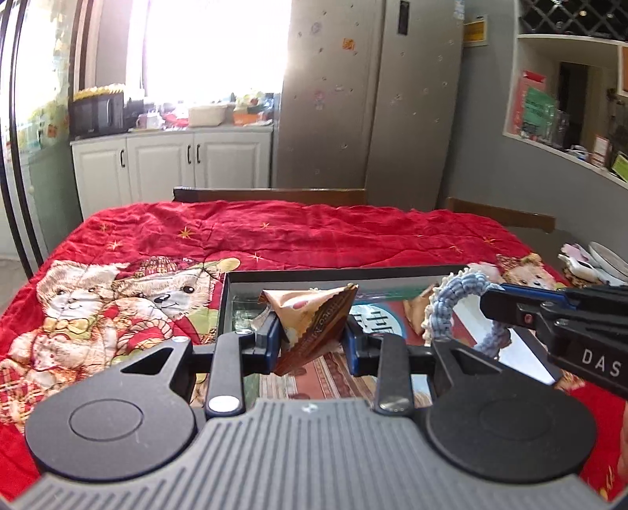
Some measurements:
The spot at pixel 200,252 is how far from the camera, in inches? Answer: 16.0 in
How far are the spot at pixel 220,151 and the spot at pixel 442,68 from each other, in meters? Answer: 1.322 m
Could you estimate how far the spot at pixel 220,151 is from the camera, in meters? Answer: 1.585 m
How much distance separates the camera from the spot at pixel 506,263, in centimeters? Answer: 45.6 cm
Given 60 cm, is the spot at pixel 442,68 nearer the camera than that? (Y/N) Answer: N
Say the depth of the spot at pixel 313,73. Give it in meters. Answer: 1.140 m
